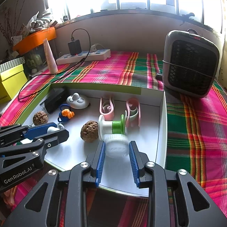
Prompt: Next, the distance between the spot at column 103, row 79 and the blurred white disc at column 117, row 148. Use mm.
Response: roughly 197 mm

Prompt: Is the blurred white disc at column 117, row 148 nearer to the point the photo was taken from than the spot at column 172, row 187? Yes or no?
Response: no

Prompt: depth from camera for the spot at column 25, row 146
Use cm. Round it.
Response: roughly 8 cm

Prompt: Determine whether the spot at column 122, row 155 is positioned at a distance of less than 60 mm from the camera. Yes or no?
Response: no

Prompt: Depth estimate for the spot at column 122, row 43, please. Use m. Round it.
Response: roughly 0.43 m

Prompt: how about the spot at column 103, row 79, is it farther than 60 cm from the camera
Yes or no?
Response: no

